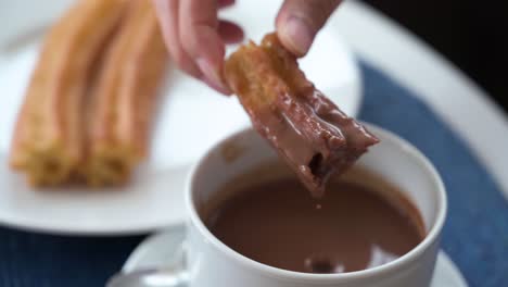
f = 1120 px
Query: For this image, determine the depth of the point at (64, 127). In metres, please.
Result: 0.535
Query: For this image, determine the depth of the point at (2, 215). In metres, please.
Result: 0.472
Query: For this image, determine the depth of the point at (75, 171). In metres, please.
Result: 0.522
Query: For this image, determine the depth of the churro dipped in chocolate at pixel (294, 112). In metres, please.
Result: 0.369
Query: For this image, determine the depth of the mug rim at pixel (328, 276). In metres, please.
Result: 0.343
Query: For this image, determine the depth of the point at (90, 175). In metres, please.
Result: 0.517
